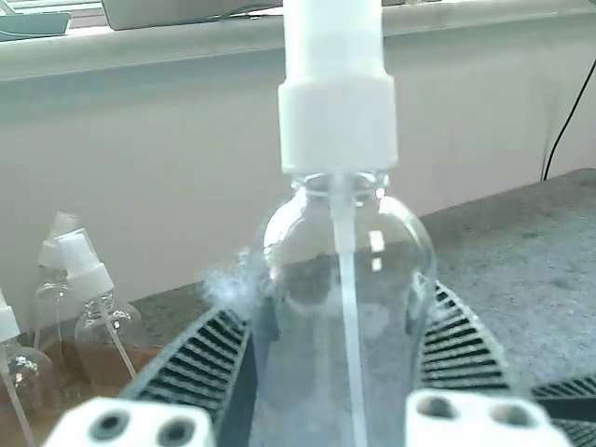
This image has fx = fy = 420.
the point at (10, 419) distance to camera:
11.1 in
the point at (592, 200) rearward offset from the point at (374, 87):
18.9 in
the point at (94, 33) camera distance:
14.0 in
